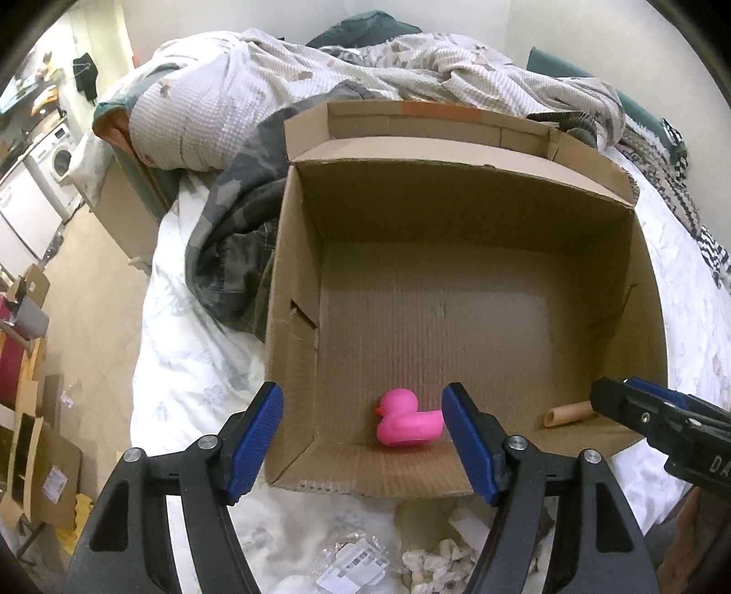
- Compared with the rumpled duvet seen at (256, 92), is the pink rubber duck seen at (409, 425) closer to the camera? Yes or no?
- yes
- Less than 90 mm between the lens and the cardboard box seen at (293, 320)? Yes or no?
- no
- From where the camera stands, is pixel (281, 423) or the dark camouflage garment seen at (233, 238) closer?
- pixel (281, 423)
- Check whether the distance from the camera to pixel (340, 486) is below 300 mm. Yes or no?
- yes
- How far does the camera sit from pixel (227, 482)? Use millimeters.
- 60 mm
